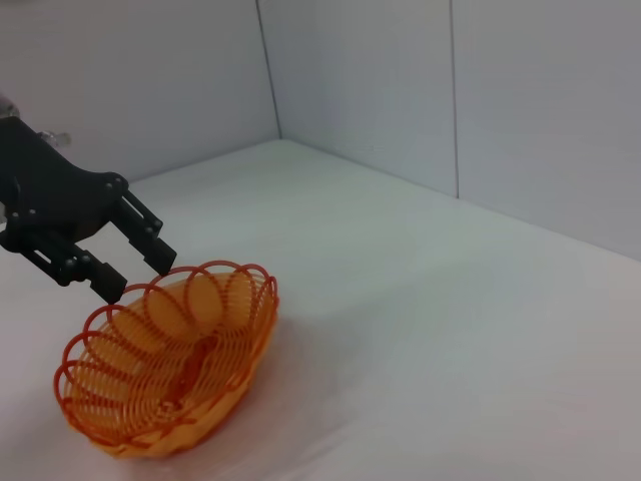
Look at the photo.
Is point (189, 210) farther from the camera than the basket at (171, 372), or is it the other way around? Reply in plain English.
The more distant is point (189, 210).
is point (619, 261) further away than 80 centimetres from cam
No
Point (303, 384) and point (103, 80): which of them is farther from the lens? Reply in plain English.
The more distant is point (103, 80).
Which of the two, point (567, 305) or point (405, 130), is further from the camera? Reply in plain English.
Point (405, 130).
